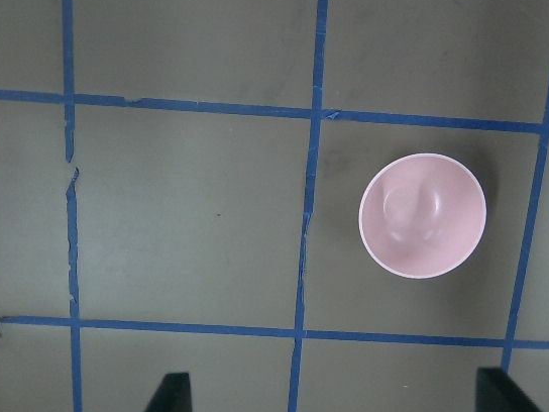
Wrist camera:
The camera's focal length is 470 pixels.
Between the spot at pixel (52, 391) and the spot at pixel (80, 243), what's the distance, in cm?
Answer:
roughly 17.8 cm
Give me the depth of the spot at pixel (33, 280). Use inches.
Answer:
About 20.0 in from the camera.
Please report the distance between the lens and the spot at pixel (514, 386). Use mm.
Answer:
Looks like 128 mm.
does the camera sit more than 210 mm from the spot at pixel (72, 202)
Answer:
yes
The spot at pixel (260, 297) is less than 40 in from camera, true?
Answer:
yes
